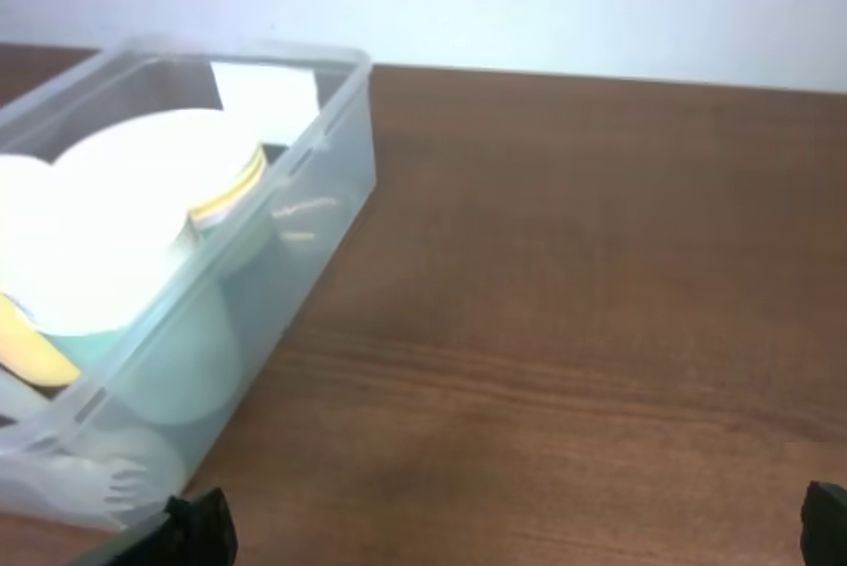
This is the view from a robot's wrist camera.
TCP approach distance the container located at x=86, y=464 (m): 0.101
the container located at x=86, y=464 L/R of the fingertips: left
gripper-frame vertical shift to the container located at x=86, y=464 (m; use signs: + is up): -0.074
